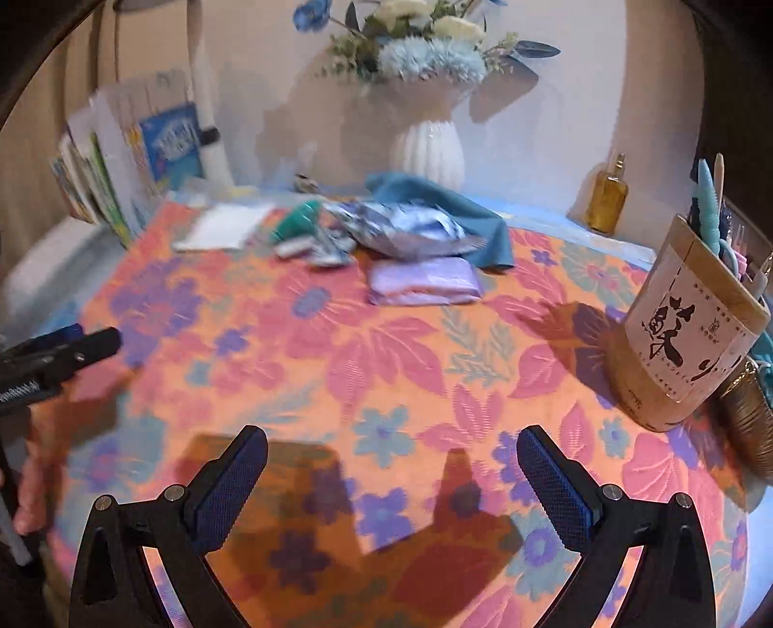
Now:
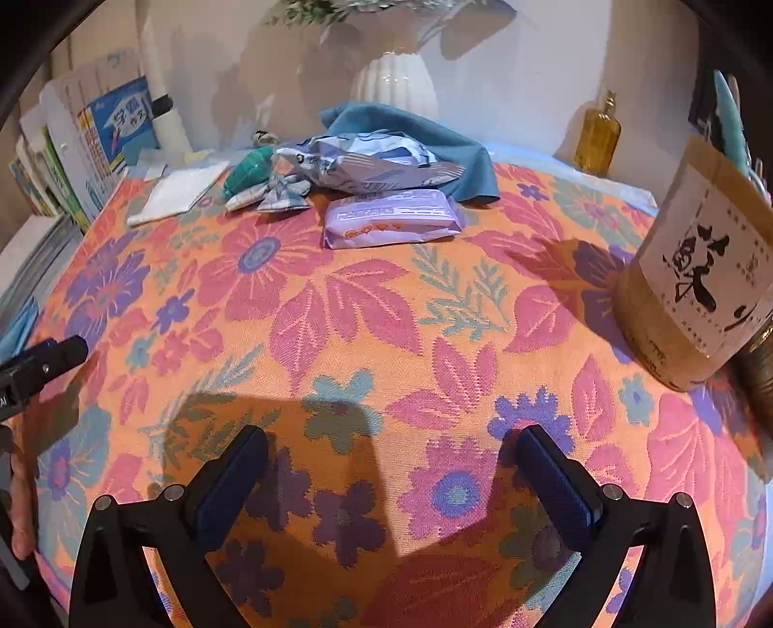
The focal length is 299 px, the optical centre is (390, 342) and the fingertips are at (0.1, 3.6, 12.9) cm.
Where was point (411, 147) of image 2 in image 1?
[443, 220]
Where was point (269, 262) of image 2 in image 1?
[321, 310]
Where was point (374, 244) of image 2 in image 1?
[410, 304]
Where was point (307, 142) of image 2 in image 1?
[352, 202]
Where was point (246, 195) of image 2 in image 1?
[295, 243]
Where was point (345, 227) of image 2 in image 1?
[387, 288]
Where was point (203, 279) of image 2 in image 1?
[259, 317]
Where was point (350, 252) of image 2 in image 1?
[390, 309]
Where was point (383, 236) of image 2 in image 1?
[417, 298]
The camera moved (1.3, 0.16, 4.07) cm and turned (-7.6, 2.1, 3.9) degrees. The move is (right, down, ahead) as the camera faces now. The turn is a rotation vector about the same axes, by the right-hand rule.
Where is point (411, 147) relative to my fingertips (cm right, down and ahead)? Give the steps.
Match in image 1: (443, 220)
Lens distortion: too large to triangulate
Depth by eye ≈ 16.4 cm
Right of the camera ≈ 1.3 cm
Down from the camera ≈ -12.7 cm
Offset = (right, down, depth) − fingertips = (1.3, -12.7, 16.4) − (0.1, 3.6, 12.9) = (1.2, -16.3, 3.5) cm
Between the fingers? no
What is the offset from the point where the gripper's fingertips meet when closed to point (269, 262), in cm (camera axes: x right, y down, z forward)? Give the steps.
Match in image 1: (321, 310)
Lens distortion: too large to triangulate
Depth by eye ≈ 17.0 cm
Right of the camera ≈ -7.5 cm
Down from the camera ≈ -5.0 cm
Offset = (right, down, depth) − fingertips = (-7.5, -5.0, 17.0) − (0.1, 3.6, 12.9) = (-7.6, -8.6, 4.1) cm
Between the fingers? no
